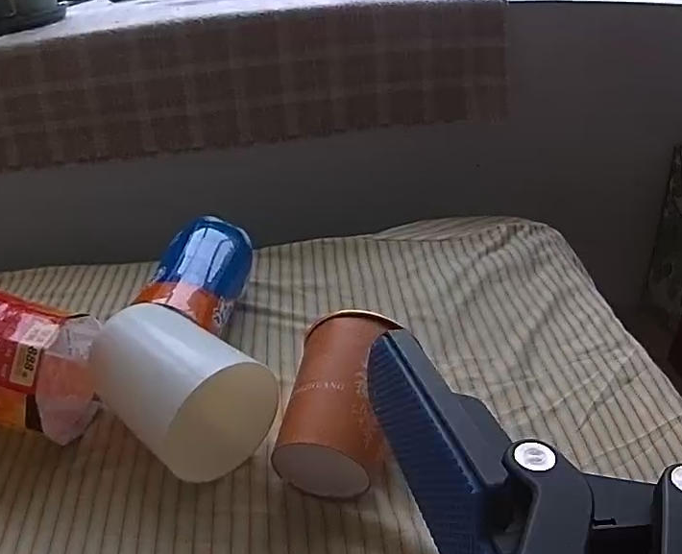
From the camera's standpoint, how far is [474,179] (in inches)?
25.21

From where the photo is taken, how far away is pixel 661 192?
73.5 centimetres

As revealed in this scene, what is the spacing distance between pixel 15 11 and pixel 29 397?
19.15 inches

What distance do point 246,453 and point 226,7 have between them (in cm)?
44.1

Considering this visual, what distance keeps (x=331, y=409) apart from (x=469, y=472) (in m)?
0.20

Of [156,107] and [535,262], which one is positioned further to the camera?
[156,107]

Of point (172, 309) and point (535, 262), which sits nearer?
point (172, 309)

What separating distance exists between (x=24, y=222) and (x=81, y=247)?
66 millimetres

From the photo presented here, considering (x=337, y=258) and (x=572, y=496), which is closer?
(x=572, y=496)

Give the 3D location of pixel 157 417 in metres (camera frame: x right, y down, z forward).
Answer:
(-0.084, 0.069, 0.268)

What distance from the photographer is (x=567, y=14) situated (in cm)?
57.3

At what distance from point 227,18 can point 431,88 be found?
0.711 ft

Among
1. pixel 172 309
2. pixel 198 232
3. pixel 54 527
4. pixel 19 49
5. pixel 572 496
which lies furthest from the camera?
pixel 19 49

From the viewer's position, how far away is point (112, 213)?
1.860 feet

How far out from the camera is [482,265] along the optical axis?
1.515 ft

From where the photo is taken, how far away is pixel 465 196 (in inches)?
25.50

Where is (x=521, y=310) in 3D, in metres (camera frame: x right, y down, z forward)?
(0.133, 0.027, 0.422)

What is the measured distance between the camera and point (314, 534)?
0.911 feet

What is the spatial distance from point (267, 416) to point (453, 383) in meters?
0.12

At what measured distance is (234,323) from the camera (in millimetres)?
421

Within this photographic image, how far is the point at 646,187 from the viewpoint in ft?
2.37

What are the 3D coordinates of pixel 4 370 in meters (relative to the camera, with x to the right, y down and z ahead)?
(-0.173, 0.055, 0.274)

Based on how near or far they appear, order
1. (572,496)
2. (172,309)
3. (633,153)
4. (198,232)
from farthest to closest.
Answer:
(633,153) > (198,232) > (172,309) > (572,496)
